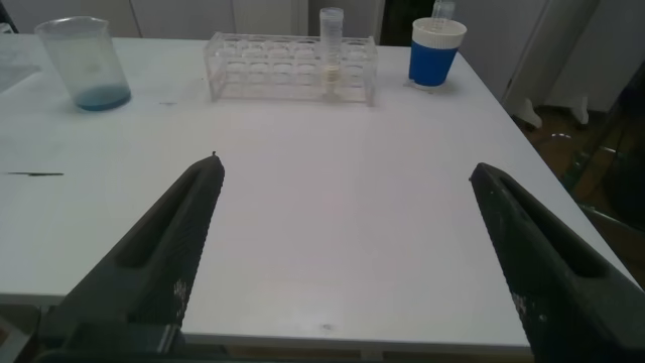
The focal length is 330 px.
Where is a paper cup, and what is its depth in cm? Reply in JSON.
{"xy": [435, 45], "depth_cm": 47.2}
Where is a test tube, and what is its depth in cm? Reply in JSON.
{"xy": [328, 36], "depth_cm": 43.9}
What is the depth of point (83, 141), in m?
0.40
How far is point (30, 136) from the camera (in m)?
0.41
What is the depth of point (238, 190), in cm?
34.3
